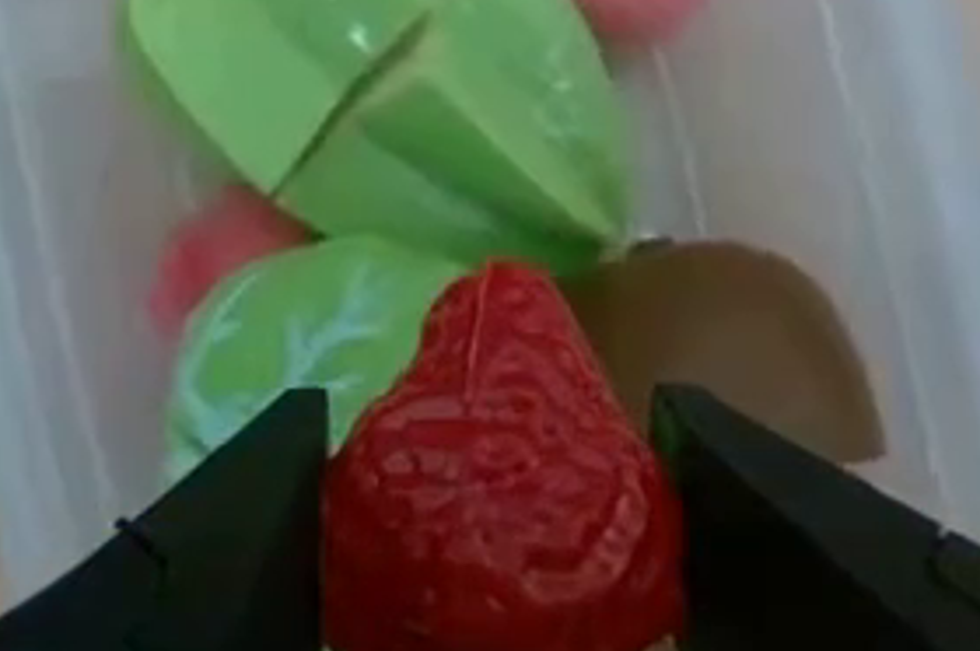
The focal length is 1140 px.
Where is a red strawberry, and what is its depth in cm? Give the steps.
Position in the image: (502, 533)
Edges: (327, 474), (663, 474)
Apparent span = 663 - 327 = 336 px
Real span ≈ 2.6 cm
Depth = focal length · real span / apparent span = 1140 · 2.6 / 336 = 8.8 cm
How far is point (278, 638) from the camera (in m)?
0.076
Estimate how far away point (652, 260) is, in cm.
14.7
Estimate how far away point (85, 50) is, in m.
0.190
